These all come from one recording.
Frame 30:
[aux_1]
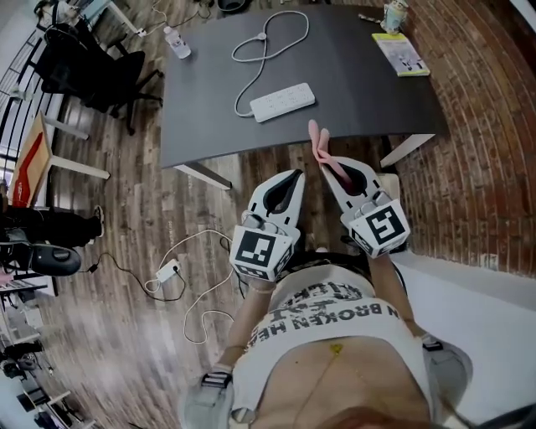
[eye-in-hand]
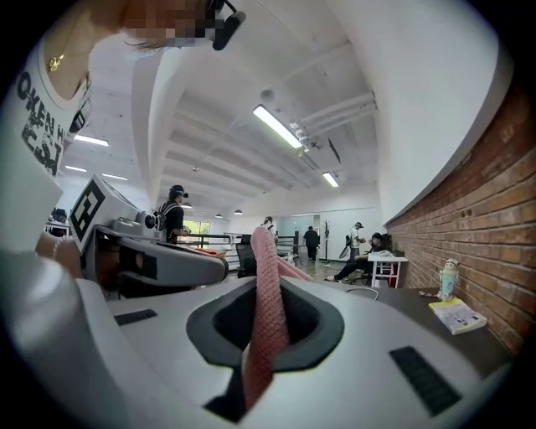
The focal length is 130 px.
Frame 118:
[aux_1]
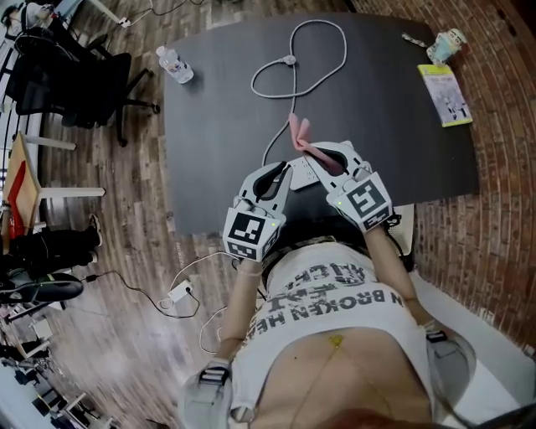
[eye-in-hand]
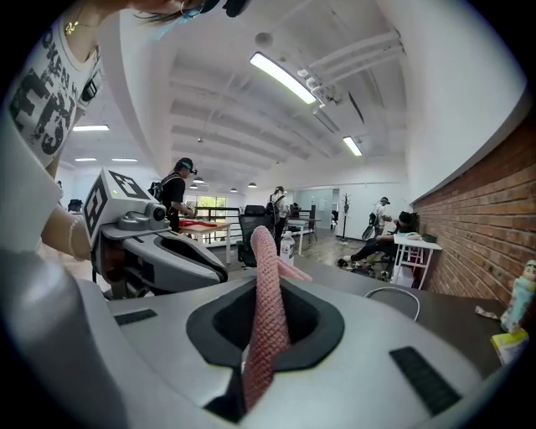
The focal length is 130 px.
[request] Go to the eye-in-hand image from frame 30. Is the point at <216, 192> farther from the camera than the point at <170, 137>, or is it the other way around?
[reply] the point at <216, 192>
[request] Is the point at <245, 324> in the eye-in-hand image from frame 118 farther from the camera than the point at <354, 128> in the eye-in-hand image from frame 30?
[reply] no
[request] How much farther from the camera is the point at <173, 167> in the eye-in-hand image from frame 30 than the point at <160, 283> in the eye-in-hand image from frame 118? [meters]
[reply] 3.85 m
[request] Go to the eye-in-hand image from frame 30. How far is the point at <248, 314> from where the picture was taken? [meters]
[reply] about 0.07 m
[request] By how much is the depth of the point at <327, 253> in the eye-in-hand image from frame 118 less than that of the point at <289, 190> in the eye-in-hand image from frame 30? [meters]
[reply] 3.09 m
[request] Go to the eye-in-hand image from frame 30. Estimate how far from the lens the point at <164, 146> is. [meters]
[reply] about 2.82 m
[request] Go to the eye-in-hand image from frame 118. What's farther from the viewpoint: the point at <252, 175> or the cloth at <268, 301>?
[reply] the point at <252, 175>
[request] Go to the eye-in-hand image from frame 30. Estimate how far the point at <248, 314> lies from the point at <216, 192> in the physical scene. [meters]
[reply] about 6.34 m
